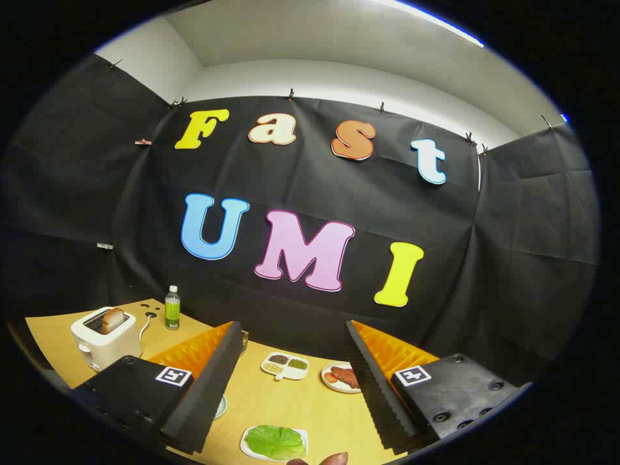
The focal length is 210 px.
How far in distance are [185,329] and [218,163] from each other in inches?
33.45

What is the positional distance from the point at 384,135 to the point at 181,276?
1211mm

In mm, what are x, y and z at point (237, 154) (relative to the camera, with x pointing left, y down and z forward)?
(331, -419, 882)

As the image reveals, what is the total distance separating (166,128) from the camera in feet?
3.115

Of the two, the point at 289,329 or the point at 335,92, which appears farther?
the point at 335,92

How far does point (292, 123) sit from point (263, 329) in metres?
1.079

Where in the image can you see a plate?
(220, 407)

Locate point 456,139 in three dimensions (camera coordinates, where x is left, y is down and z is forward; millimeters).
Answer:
(-804, -586, 835)

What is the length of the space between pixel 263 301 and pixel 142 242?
0.746 m

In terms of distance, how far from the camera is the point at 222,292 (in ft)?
2.656

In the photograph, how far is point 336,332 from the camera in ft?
2.535

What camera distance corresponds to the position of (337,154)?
2.794 feet

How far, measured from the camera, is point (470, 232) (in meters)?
0.779

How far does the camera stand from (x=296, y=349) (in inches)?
30.20

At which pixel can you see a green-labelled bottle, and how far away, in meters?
[172,308], 0.615 meters

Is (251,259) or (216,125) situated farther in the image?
(216,125)

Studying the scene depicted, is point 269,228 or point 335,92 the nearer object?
point 269,228

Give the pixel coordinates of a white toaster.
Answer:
(104, 343)

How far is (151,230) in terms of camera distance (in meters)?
0.862

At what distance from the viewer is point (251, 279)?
31.91 inches

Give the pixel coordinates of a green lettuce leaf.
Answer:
(274,441)
